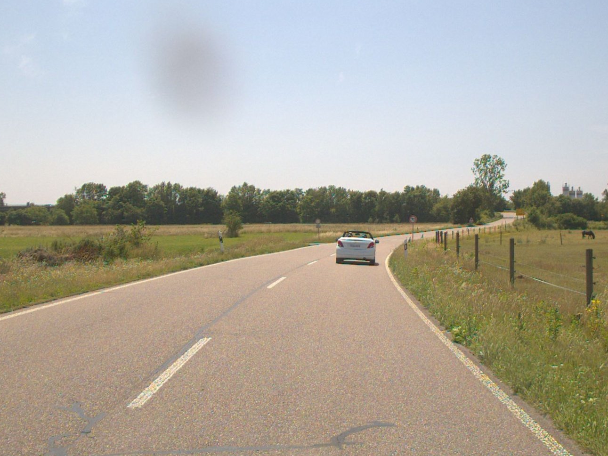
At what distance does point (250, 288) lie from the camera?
59.4 feet

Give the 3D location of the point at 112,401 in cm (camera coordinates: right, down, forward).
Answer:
(-161, 140, 648)

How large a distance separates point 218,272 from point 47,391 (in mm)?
16341

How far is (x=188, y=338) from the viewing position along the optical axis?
33.2 feet

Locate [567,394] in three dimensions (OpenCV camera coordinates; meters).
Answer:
(2.18, 1.31, 6.22)

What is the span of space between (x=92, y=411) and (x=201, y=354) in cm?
264

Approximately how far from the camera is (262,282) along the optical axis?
19741 mm

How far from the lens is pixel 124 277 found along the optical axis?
18935 mm

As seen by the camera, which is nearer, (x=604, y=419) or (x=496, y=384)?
(x=604, y=419)

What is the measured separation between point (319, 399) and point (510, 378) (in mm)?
2004

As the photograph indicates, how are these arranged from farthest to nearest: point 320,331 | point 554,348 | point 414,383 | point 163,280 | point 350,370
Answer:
1. point 163,280
2. point 320,331
3. point 554,348
4. point 350,370
5. point 414,383

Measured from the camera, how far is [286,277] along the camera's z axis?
2186 centimetres

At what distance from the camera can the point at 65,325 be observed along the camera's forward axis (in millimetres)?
11037

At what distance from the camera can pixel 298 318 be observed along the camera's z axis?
12.4 meters

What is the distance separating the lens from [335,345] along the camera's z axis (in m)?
9.73

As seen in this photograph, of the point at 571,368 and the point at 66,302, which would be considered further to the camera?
the point at 66,302

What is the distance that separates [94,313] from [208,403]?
252 inches

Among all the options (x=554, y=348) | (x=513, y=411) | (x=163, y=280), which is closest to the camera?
(x=513, y=411)

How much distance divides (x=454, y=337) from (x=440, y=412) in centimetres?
418

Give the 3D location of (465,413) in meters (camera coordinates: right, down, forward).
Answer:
(1.32, 1.45, 6.21)

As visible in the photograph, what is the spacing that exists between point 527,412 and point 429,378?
59.7 inches

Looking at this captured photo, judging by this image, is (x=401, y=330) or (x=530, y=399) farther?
(x=401, y=330)

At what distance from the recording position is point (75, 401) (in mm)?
6482
